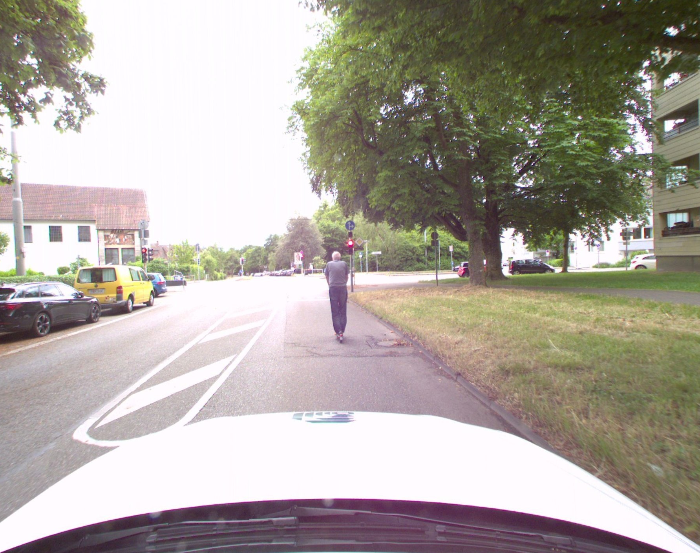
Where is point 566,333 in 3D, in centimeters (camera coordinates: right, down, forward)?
(334, 87, 629)

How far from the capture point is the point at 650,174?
54.7ft

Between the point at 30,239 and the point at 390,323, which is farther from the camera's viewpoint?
the point at 30,239

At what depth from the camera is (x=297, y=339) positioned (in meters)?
8.24

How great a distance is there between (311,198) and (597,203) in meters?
16.5

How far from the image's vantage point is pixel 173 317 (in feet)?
41.8

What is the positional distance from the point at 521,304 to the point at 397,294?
5.70m

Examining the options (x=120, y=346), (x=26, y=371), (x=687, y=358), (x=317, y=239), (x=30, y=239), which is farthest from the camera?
(x=317, y=239)

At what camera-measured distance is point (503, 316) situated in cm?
842

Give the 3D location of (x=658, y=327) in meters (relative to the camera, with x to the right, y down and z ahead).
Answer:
(4.86, 0.79, 6.54)

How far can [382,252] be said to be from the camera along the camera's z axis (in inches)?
2209

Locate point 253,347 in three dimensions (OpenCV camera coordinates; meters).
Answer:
(-1.95, 1.38, 7.41)

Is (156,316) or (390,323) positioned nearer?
(390,323)

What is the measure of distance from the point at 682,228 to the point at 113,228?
56.4 meters

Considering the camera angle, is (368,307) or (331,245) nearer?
(368,307)

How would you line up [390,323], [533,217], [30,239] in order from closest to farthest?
[390,323] < [533,217] < [30,239]

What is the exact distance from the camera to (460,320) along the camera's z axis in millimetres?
8124

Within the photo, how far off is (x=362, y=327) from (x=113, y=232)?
51.6 m

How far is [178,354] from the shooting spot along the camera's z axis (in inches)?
268

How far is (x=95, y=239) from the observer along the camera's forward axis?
49.4 meters

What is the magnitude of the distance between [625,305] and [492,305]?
2.77 meters

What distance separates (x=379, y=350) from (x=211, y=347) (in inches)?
130

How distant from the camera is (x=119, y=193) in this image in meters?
54.8
